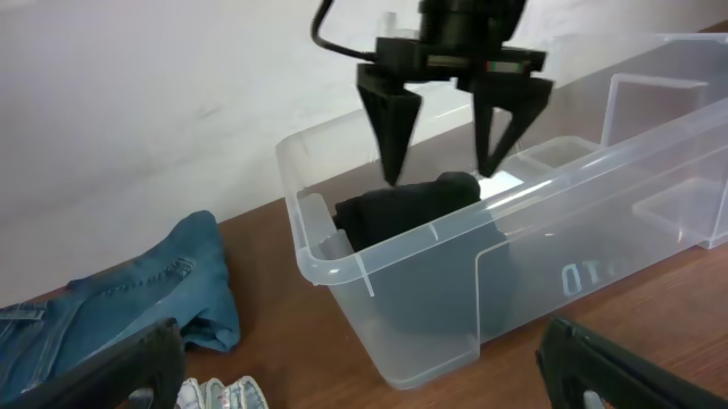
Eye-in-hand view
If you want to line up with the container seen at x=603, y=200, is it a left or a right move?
Right
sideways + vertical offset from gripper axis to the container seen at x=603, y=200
Right by 16.6 cm, then down by 3.7 cm
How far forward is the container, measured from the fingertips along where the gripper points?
~16.0 cm
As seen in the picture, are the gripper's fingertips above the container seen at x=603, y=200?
No
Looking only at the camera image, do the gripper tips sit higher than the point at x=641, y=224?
No
